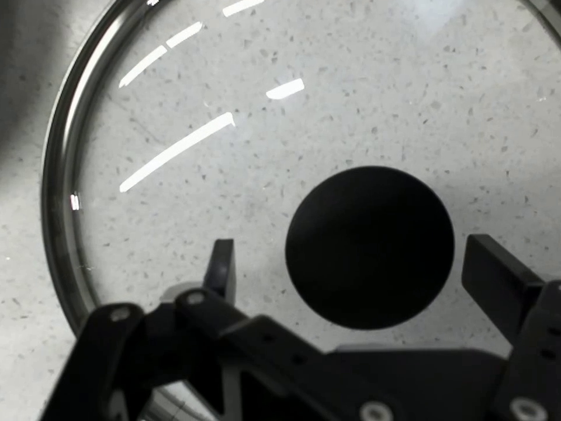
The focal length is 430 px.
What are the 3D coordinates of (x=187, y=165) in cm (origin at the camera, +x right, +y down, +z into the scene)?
(-4.5, -2.2, 20.5)

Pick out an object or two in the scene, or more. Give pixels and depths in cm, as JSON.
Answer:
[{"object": "round knob", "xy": [369, 249], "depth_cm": 15.3}]

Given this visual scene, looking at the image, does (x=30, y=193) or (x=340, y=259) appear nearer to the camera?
(x=340, y=259)

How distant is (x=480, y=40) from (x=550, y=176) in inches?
2.96

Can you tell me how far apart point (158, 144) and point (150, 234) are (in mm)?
45

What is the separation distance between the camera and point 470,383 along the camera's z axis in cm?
8.5

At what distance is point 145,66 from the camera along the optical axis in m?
0.20

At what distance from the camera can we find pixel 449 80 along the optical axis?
20.3 centimetres

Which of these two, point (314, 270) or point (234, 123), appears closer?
point (314, 270)

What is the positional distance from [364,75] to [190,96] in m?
0.08

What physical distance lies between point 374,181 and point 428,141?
7.1 centimetres

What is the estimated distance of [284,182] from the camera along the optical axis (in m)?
0.21

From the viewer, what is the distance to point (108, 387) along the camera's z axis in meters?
0.08

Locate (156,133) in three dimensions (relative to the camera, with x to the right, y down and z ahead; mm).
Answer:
(-60, -37, 202)

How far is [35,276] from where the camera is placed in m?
0.21

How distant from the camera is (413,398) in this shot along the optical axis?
8.1 cm

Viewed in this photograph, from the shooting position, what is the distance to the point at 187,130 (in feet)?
0.67

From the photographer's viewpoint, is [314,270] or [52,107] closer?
[314,270]
